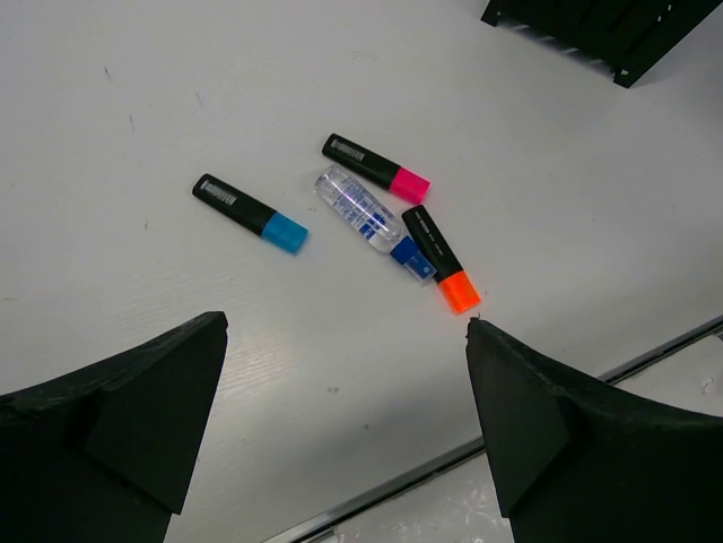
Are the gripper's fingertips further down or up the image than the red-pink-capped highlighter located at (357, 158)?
down
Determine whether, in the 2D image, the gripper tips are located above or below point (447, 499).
above
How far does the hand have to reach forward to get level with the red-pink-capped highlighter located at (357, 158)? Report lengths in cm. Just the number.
26.1
